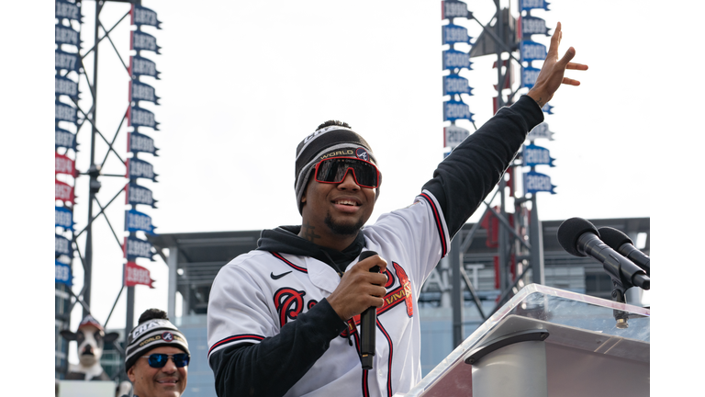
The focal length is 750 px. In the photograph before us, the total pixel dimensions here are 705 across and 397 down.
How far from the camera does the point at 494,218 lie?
13.9 meters

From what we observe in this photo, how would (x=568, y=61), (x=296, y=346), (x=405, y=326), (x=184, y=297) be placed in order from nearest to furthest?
(x=296, y=346)
(x=405, y=326)
(x=568, y=61)
(x=184, y=297)

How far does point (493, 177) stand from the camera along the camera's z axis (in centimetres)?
258

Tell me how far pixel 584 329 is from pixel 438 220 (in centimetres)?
109

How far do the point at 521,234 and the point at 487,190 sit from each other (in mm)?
10737

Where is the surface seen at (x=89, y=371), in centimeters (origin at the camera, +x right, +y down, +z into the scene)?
(-346, 228, 994)

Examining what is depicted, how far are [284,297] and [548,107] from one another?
11.0 metres

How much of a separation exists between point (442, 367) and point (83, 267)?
41.2ft

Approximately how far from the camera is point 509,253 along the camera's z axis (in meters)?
13.1

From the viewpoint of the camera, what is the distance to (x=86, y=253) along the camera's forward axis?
13.1 m

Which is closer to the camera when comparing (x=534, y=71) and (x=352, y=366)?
(x=352, y=366)

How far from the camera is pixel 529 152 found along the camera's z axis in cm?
1252

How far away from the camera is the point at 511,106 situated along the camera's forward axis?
2.70 metres

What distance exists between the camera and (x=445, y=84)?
42.9ft

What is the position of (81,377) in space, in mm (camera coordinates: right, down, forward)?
(-3534, 2326, 9836)

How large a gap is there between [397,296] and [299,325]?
0.47 m

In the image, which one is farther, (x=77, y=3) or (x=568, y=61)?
(x=77, y=3)

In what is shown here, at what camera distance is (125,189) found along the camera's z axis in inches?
536

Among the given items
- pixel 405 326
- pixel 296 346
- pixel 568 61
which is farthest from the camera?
pixel 568 61

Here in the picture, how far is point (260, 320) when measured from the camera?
2.01 m

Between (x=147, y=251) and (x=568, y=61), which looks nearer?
(x=568, y=61)

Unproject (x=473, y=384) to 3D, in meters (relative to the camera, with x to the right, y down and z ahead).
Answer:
(0.23, 0.36, 1.45)

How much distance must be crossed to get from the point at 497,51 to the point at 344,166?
11515mm
